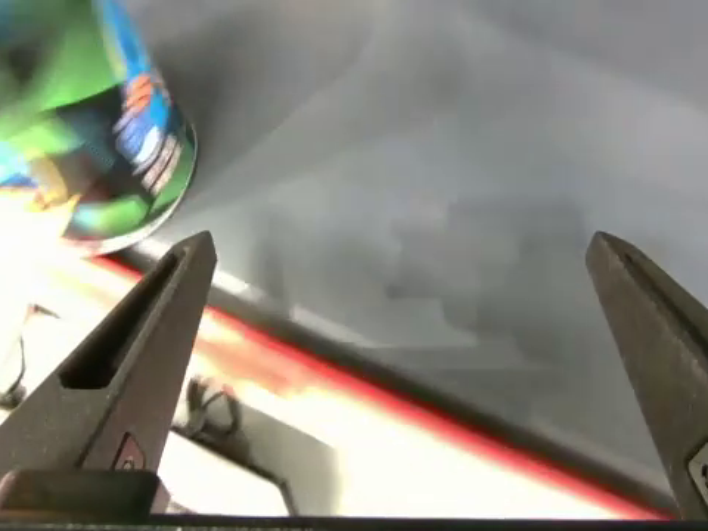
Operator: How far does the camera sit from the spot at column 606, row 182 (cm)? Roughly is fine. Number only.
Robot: 18
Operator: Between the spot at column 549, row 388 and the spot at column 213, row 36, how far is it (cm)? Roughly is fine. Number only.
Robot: 18
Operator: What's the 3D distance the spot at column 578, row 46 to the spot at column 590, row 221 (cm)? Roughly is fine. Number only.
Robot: 8
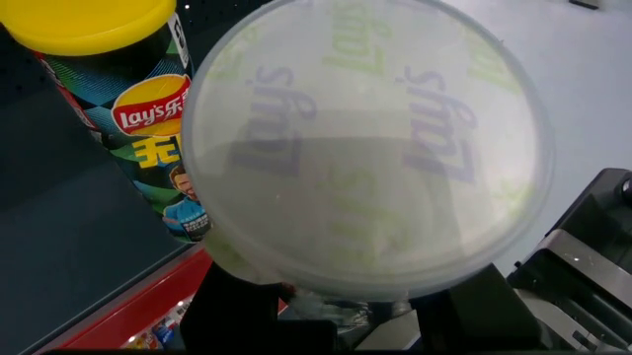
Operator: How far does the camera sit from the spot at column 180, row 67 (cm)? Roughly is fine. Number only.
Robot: 16
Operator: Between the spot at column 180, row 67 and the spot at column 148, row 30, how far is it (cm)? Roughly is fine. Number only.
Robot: 3
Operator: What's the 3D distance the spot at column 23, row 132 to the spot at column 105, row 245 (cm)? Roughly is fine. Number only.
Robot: 19
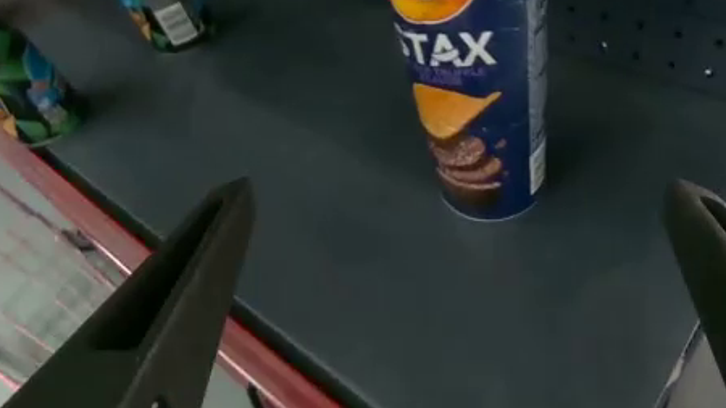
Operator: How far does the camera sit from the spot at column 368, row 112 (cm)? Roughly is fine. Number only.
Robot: 41
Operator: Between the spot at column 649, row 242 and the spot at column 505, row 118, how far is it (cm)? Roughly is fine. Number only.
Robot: 11
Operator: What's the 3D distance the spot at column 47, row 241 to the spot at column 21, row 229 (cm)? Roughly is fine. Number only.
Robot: 16
